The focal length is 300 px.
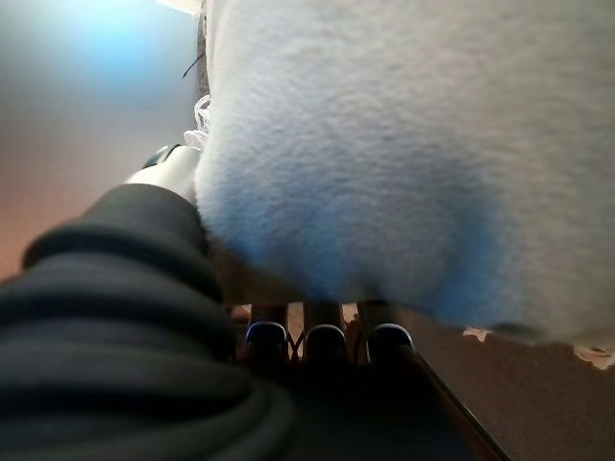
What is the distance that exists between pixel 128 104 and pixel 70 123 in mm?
120

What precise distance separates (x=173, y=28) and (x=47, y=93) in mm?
282

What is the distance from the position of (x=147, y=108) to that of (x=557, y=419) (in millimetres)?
1065

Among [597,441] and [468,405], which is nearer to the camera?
[597,441]

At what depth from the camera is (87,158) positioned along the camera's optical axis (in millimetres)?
673

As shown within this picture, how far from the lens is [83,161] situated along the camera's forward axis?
2.207ft

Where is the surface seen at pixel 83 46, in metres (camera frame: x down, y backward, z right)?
(-0.327, -0.600, -0.392)

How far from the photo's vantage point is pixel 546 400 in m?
0.625

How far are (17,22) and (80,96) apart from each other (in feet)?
0.487

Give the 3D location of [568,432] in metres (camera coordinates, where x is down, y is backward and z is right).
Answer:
(0.423, -0.581, 0.550)

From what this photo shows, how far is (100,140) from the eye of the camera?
0.667m

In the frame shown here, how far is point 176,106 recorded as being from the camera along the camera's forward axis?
687mm

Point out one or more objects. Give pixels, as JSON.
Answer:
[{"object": "cushion", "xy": [404, 145]}]

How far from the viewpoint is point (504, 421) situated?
69.2 cm

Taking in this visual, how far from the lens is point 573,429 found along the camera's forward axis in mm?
574

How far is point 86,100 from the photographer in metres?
0.634
